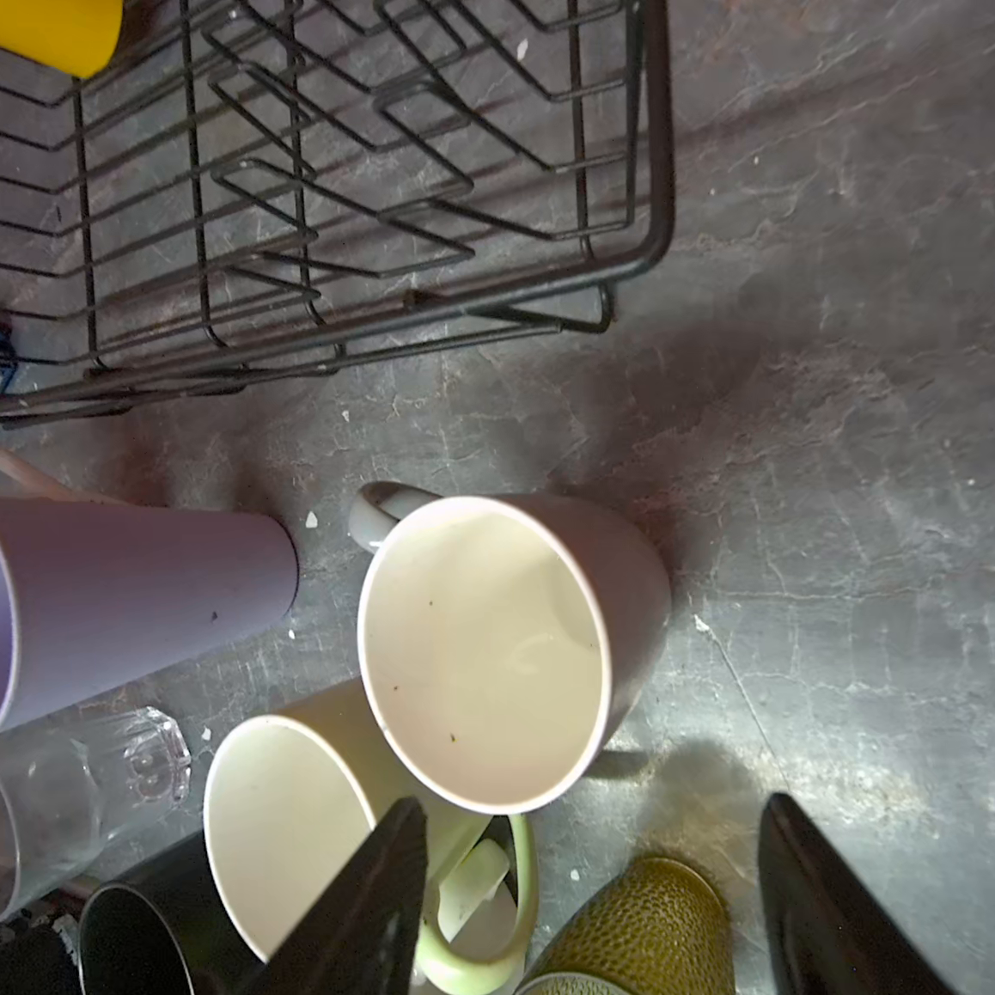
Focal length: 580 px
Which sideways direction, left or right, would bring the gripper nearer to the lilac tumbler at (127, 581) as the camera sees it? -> left
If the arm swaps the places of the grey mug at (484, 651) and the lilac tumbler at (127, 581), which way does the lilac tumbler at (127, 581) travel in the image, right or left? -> right
